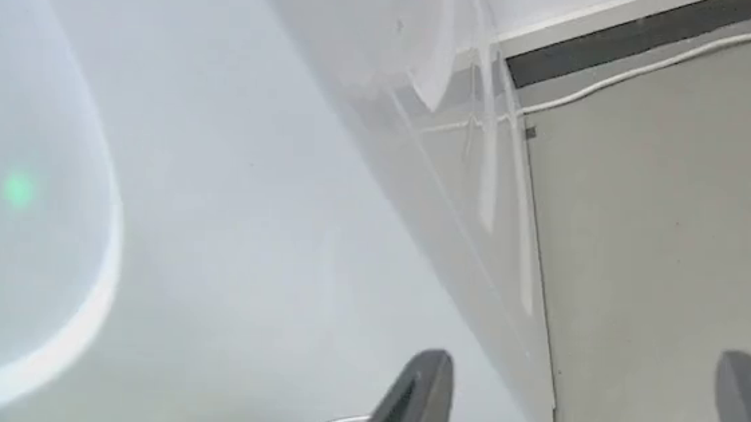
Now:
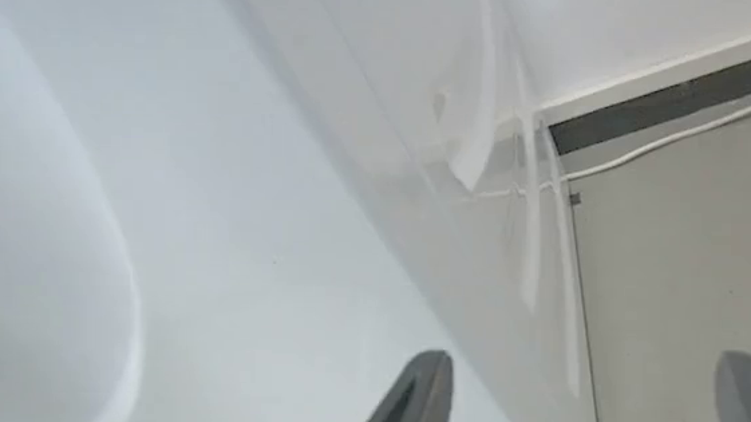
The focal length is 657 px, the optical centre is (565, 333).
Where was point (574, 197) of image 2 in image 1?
[530, 131]
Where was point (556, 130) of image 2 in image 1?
[512, 63]
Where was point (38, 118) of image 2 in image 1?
[22, 16]
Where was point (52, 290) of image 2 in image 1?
[28, 190]
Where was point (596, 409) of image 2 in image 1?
[548, 332]
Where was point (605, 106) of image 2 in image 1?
[561, 39]
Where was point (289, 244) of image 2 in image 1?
[266, 146]
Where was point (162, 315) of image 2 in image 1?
[141, 214]
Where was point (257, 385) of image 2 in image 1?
[231, 286]
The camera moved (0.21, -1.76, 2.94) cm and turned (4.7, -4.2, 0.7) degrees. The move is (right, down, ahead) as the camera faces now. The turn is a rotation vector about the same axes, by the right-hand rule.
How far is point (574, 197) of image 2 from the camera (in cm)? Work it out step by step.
In image 1: (530, 131)
Lens distortion: small
With the camera's turn undone = (530, 131) rotated by (-4.7, 4.2, -0.7) degrees = (576, 189)
Disparity in y = 189 - 197 = -8 px, too small to triangulate
Depth ≈ 78.7 cm
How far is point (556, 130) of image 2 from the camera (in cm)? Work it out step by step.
In image 1: (512, 63)
Lens distortion: small
With the camera's turn undone = (512, 63) rotated by (-4.7, 4.2, -0.7) degrees = (558, 125)
Disparity in y = 125 - 130 = -5 px, too small to triangulate
Depth ≈ 82.0 cm
